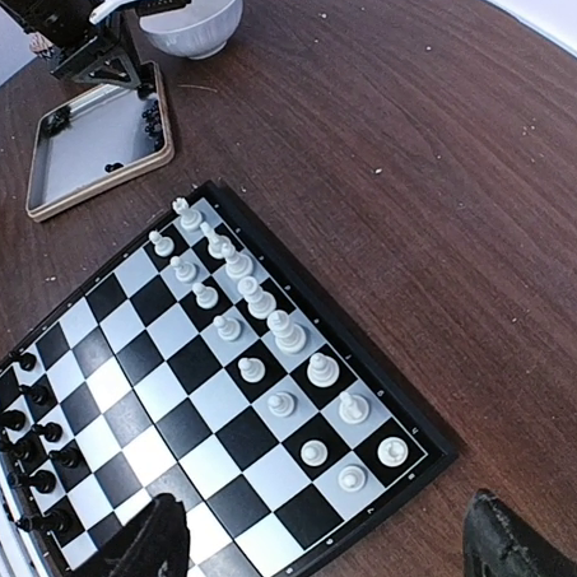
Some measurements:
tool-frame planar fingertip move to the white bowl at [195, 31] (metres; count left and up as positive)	[0.127, 0.174]
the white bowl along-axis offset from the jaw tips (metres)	0.390
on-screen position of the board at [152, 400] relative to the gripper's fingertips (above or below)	above
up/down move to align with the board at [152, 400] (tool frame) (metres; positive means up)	-0.097
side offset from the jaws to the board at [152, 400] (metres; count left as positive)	0.115
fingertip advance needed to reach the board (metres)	0.160
